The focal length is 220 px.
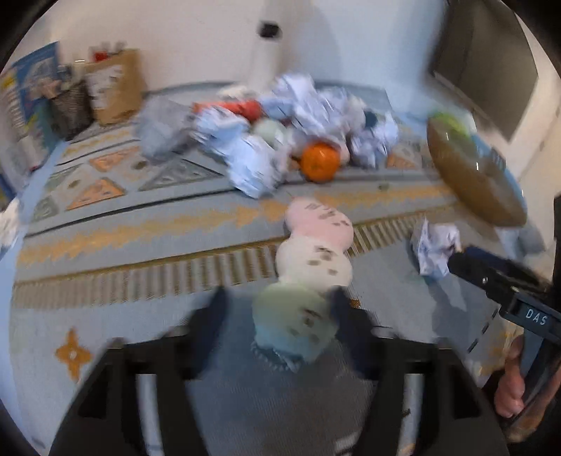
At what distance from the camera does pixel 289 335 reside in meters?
0.10

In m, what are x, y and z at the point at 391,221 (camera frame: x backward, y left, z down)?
(-0.202, -0.117, -0.014)

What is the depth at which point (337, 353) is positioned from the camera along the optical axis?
0.410 feet

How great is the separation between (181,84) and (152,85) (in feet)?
0.20

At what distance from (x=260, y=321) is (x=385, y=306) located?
0.335ft

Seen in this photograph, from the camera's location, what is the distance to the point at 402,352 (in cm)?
6.0

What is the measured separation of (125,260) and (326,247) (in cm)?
14.8

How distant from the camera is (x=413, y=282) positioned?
16.4cm

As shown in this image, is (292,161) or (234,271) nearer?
(234,271)

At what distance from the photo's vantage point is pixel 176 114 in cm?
17.5

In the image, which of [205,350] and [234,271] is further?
[234,271]

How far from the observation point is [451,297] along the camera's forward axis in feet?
0.53

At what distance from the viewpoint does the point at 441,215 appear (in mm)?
228

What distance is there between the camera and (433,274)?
0.534 ft

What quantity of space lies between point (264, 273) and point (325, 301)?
0.06m

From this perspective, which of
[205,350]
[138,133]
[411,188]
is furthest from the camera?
[411,188]

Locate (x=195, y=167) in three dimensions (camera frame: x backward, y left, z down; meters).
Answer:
(-0.201, 0.084, -0.067)
